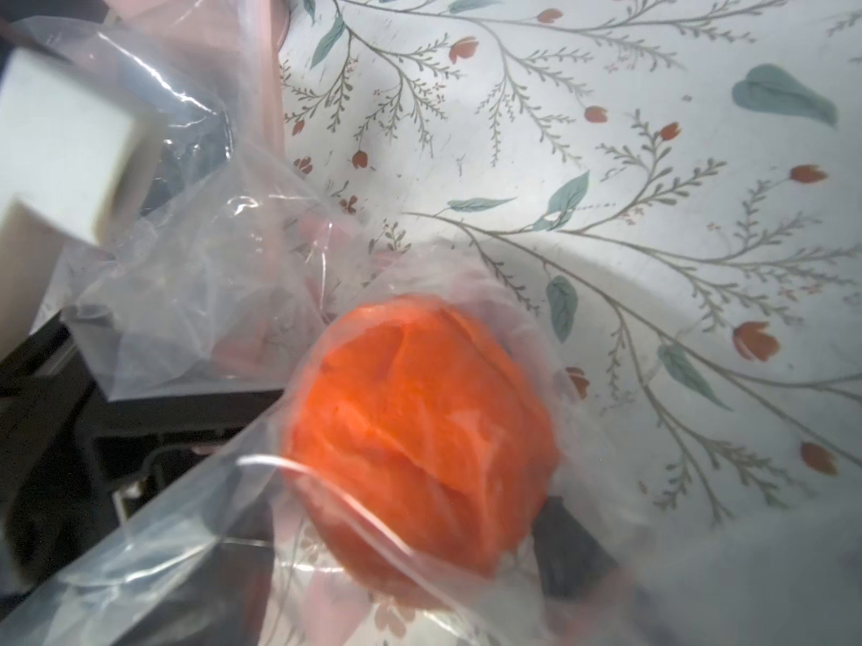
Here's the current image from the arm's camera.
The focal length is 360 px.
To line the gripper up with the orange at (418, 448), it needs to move 0.001 m right.
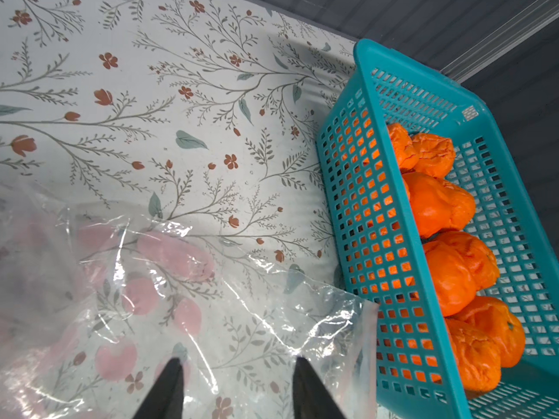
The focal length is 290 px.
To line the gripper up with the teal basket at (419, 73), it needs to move 0.208 m right.
